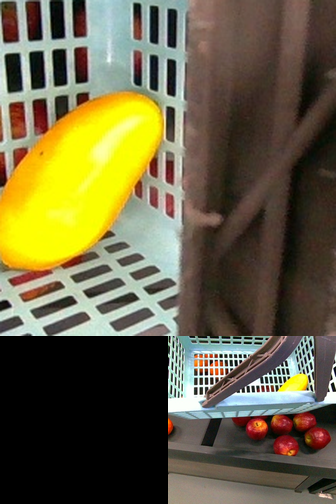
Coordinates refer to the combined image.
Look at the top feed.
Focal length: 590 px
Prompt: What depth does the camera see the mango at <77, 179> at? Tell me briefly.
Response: I'd say 305 millimeters.

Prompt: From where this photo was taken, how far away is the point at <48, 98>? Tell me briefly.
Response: That's 339 millimeters.

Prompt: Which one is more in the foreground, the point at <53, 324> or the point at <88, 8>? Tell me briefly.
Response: The point at <53, 324>, by the look of it.

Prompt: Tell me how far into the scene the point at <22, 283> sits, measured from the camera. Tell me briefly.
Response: I'd say 316 millimeters.

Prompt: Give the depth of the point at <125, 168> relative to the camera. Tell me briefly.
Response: The point at <125, 168> sits about 317 millimeters away.

